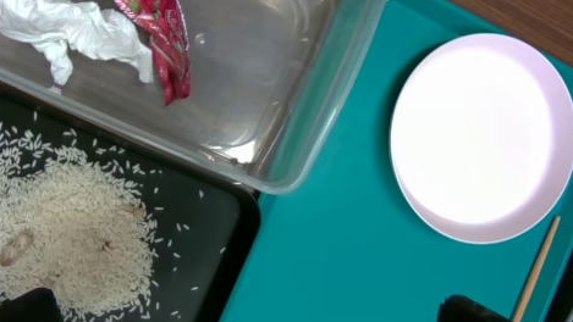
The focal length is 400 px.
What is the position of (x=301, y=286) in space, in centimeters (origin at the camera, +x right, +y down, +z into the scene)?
(1.2, 11.1, 35.2)

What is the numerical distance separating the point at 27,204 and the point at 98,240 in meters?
0.061

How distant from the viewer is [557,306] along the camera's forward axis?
0.396 m

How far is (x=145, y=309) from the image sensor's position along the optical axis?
319 mm

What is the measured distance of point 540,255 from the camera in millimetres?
409

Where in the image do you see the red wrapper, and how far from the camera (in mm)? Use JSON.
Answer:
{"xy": [145, 5], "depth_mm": 281}

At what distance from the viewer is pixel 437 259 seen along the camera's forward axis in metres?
0.384

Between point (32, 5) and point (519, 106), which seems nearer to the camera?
point (32, 5)

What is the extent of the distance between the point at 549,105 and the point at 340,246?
0.241 meters

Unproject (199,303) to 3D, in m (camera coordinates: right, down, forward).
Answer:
(-0.074, 0.122, 0.331)

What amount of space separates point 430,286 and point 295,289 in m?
0.132

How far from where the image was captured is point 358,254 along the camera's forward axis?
0.364 m

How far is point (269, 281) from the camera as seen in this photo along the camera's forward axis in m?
0.345

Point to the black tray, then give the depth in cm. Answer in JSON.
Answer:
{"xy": [213, 254], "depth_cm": 33.2}

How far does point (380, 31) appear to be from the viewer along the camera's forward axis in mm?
362

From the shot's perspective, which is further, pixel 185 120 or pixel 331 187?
pixel 331 187

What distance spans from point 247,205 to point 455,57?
9.03 inches

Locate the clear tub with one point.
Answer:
[262, 60]

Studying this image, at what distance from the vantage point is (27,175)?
293mm

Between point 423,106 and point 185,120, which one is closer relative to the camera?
point 185,120
